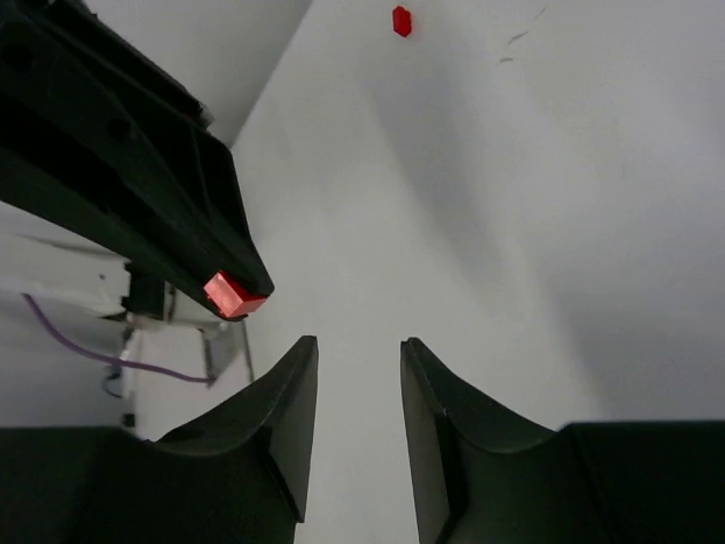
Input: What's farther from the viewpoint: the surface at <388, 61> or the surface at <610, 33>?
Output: Depth comparison of the surface at <388, 61> and the surface at <610, 33>: the farther is the surface at <388, 61>.
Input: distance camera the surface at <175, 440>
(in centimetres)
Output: The estimated depth of the surface at <175, 440> from the camera is 7.0 cm.
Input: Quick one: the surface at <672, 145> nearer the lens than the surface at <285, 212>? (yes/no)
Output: yes
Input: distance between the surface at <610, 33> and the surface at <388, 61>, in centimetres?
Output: The distance from the surface at <610, 33> to the surface at <388, 61> is 23.5 cm.
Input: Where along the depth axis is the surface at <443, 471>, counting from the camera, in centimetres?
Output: Relative to the camera, the surface at <443, 471> sits at a depth of 7.6 cm.
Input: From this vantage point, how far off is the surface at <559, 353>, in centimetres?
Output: The picture puts the surface at <559, 353> at a depth of 28.6 cm.
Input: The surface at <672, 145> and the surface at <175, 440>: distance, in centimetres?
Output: The surface at <672, 145> and the surface at <175, 440> sit about 29.1 cm from each other.
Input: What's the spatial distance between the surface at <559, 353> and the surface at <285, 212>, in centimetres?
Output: The distance of the surface at <559, 353> from the surface at <285, 212> is about 40.8 cm.
